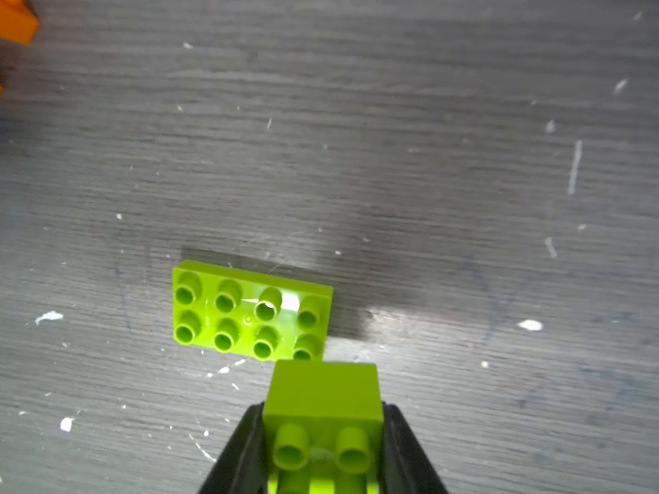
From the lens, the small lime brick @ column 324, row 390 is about 8.9cm away.
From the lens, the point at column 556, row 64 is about 9.3cm away.
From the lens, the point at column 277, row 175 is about 11.6cm away.
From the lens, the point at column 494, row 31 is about 9.3cm away.
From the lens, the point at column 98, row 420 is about 16.8cm away.
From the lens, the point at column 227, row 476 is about 6.9cm away.
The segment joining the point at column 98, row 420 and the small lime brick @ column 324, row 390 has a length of 15.0cm.
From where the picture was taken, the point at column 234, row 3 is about 10.1cm away.
